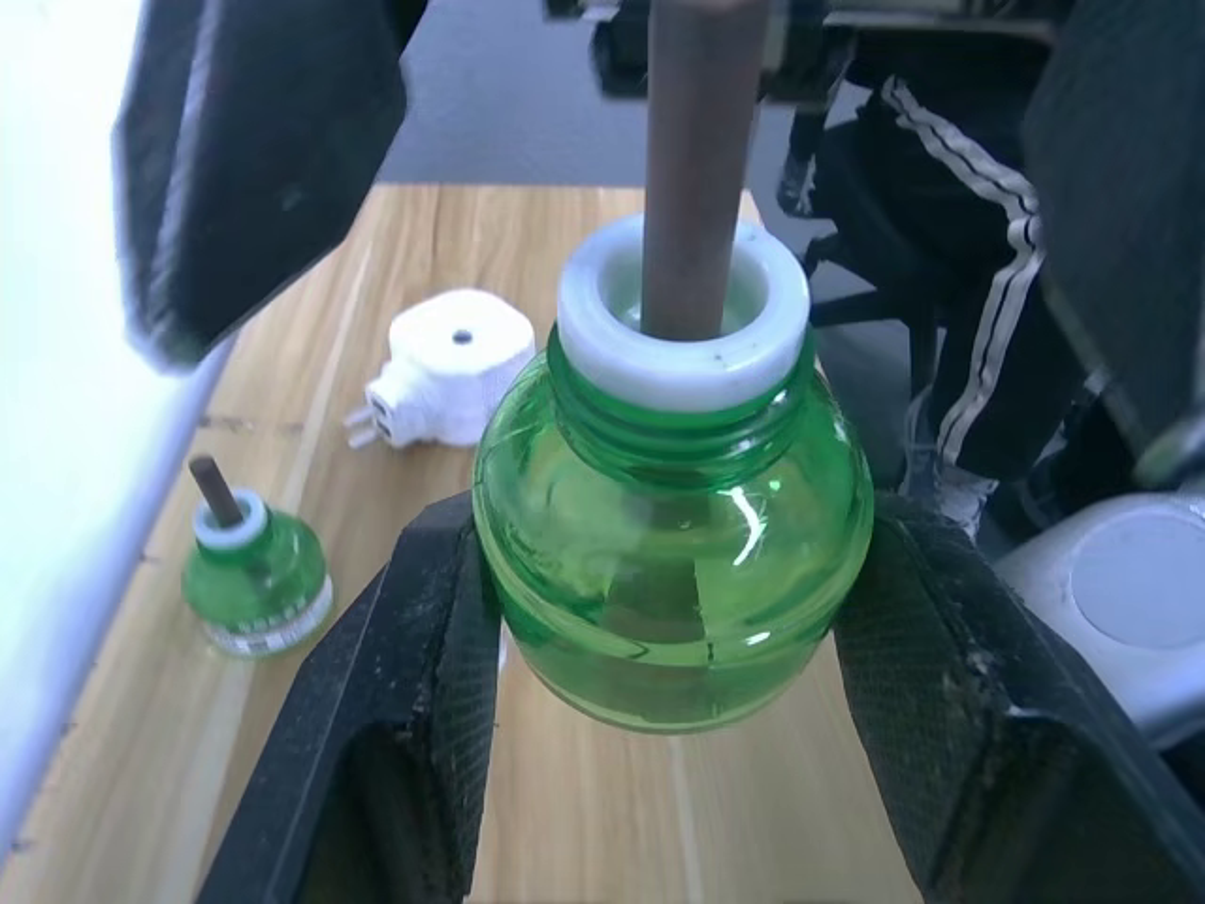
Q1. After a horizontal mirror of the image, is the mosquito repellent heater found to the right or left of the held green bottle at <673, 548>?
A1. Right.

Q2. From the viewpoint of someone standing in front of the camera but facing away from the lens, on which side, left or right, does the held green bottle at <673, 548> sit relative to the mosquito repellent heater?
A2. Right.

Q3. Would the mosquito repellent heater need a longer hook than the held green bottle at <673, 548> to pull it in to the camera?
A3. Yes.

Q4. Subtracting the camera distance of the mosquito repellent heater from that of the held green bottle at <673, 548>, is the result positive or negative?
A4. Negative.

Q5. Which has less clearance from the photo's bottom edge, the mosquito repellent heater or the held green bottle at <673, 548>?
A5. The held green bottle.

